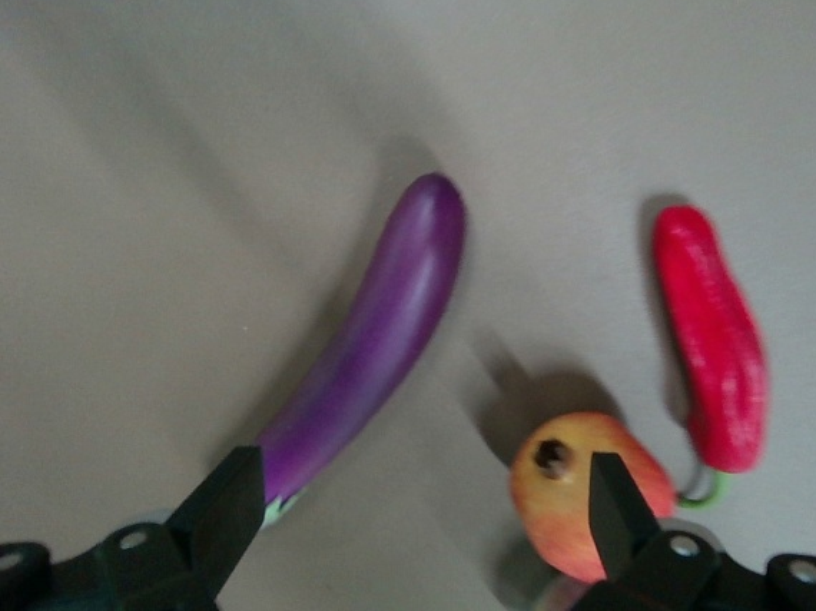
Range to the bumpy fruit (centimetres)? Answer in JSON.
Answer:
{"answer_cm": 25.1}
I'm curious how wide the eggplant is. (Unit: centimetres) Answer in JSON.
Answer:
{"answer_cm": 3.8}
How wide is the chili pepper at column 717, row 335 from the gripper's point of view (centimetres)? Answer in JSON.
Answer:
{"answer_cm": 3.5}
